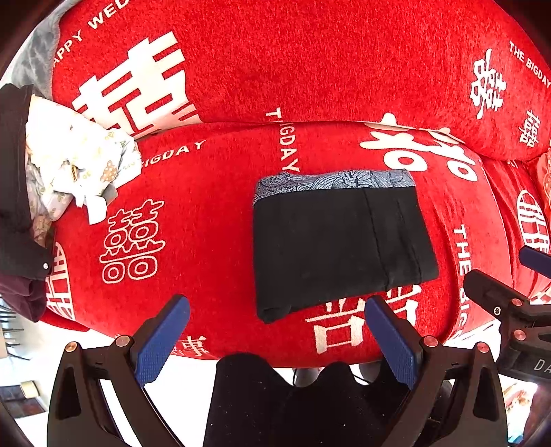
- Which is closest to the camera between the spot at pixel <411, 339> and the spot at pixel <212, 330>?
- The spot at pixel <411, 339>.
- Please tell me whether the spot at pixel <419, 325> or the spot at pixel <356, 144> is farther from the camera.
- The spot at pixel <356, 144>.
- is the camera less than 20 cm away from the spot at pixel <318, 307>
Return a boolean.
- False
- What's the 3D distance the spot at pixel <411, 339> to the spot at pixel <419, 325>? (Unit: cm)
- 33.6 cm.
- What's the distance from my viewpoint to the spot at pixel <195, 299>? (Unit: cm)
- 34.9 cm.
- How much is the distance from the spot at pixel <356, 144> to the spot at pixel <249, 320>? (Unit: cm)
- 41.1 cm.
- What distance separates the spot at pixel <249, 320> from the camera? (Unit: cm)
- 33.1 cm.
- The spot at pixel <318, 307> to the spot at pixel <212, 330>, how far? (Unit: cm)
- 19.1 cm.
